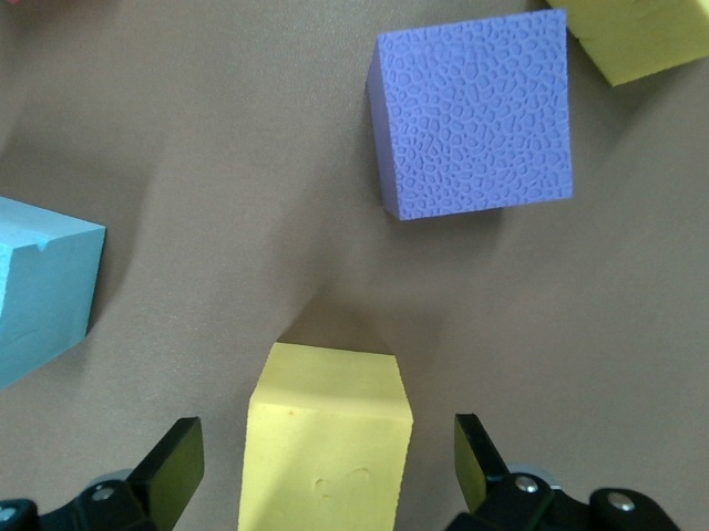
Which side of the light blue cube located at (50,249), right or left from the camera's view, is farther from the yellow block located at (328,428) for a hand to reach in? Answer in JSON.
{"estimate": "left"}
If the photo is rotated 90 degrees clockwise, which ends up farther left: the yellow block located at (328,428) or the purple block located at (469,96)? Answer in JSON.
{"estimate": "the yellow block"}
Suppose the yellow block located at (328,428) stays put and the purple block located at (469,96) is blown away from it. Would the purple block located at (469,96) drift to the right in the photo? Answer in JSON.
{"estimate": "yes"}
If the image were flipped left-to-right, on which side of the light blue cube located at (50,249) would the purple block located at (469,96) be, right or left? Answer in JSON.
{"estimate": "left"}
